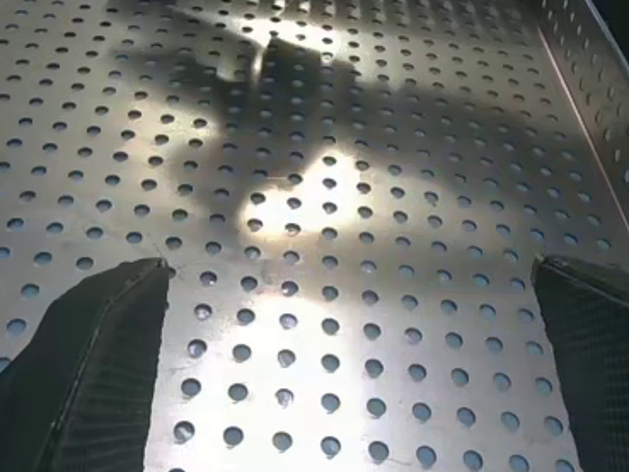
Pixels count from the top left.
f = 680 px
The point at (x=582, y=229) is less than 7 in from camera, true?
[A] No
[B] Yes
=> A
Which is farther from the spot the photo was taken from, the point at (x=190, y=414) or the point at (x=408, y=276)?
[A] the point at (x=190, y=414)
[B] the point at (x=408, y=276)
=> B
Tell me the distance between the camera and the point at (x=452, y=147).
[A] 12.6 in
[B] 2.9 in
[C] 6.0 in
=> A
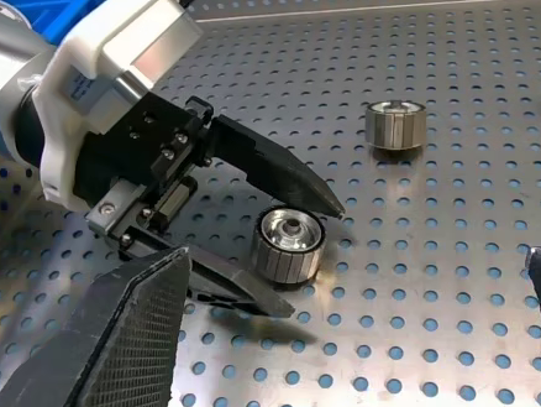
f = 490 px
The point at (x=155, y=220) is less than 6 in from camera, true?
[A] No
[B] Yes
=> A
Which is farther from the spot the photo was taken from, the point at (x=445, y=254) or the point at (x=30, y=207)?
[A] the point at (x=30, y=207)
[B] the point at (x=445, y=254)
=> A
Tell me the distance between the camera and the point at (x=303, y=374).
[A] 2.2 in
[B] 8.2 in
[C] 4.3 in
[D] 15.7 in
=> B
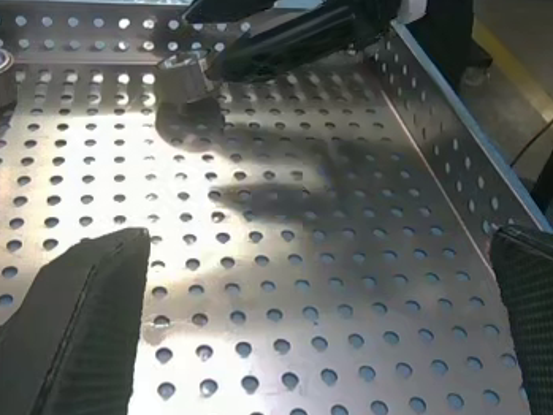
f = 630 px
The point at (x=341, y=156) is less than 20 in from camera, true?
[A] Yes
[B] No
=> A
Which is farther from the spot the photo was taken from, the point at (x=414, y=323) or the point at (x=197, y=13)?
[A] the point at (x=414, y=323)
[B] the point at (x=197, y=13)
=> B
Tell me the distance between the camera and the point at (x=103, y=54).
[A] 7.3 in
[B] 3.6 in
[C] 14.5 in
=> C
